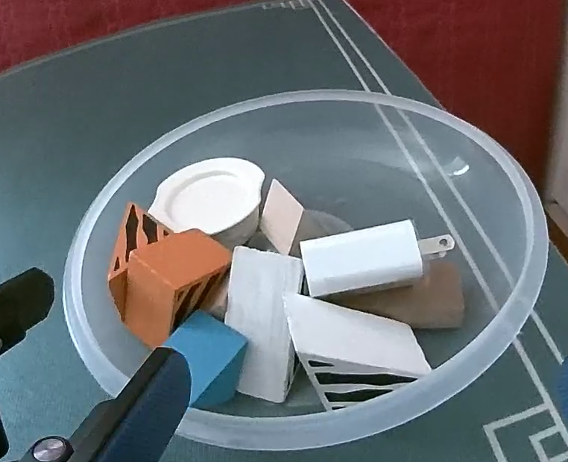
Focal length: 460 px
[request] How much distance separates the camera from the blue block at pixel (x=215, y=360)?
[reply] 150 millimeters or so.
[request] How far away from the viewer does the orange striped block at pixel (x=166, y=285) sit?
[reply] That's 157 millimeters.
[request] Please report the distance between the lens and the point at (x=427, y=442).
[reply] Depth: 129 millimeters.
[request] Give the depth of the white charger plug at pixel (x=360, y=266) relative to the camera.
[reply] Its depth is about 140 millimeters.
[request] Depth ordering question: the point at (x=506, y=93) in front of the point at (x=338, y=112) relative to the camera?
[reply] No.
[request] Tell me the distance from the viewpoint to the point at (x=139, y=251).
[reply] Around 166 millimeters.
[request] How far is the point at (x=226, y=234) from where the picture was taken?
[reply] The point at (x=226, y=234) sits about 193 millimeters away.
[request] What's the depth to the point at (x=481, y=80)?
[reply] That's 635 millimeters.
